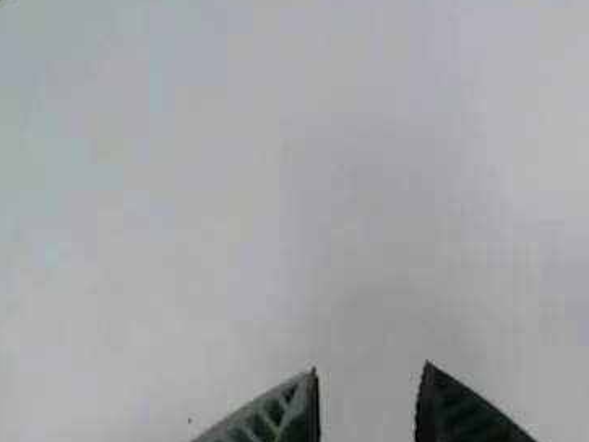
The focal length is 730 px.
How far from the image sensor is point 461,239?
0.25m

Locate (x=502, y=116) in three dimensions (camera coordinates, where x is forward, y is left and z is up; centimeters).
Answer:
(26.5, -7.6, 3.8)

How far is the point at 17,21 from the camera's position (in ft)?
1.33

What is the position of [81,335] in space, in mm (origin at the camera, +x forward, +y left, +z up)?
(286, 81, -44)

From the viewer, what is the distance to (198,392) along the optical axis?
0.26m

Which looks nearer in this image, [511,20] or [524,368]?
[524,368]

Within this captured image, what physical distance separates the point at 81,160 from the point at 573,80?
20.9cm

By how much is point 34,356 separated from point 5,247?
0.06m

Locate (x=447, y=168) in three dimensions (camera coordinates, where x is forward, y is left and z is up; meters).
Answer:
(0.263, -0.055, 0.019)

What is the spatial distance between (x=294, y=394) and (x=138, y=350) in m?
0.16

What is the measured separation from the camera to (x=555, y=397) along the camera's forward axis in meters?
0.21

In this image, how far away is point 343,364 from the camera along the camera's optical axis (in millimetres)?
241

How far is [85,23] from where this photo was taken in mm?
385

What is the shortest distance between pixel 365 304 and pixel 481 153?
0.227 ft

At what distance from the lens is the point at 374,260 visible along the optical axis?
0.26 m

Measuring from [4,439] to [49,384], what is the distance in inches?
0.95

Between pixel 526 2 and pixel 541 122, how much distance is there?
0.06 meters

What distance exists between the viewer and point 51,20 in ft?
1.30

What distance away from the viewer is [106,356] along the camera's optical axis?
27.7cm

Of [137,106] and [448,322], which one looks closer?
[448,322]
